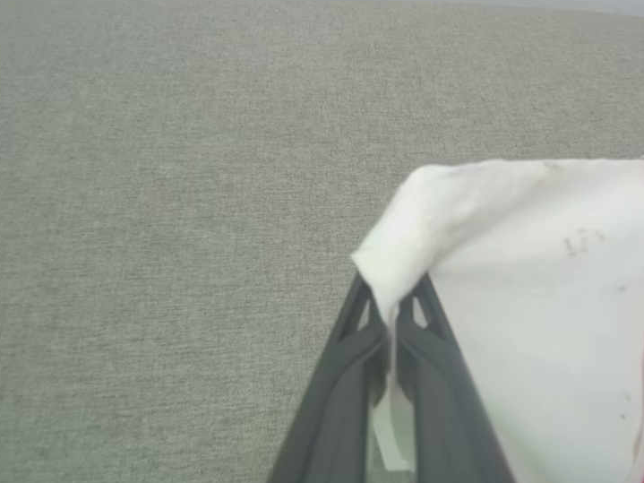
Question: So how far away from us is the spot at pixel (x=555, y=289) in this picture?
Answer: I'd say 11.7 centimetres.

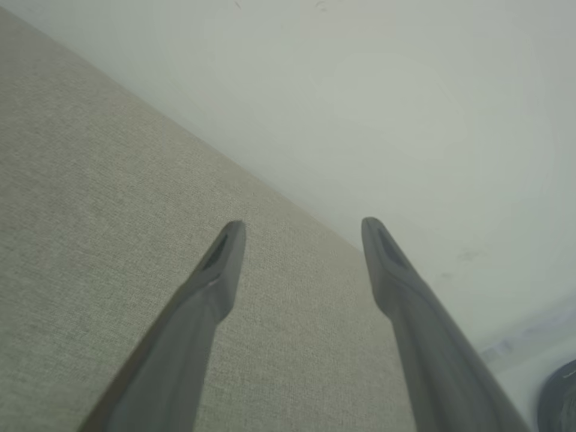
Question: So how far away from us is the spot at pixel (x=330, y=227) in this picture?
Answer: I'd say 74.4 centimetres.

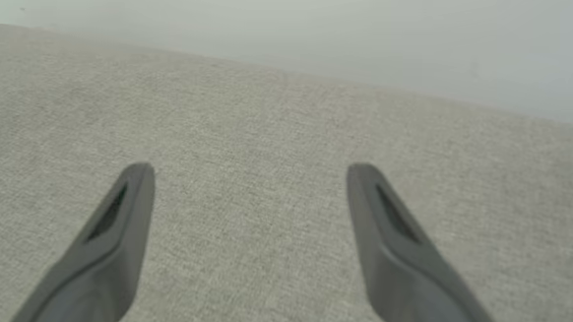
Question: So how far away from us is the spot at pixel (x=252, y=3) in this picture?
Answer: I'd say 54.1 centimetres.

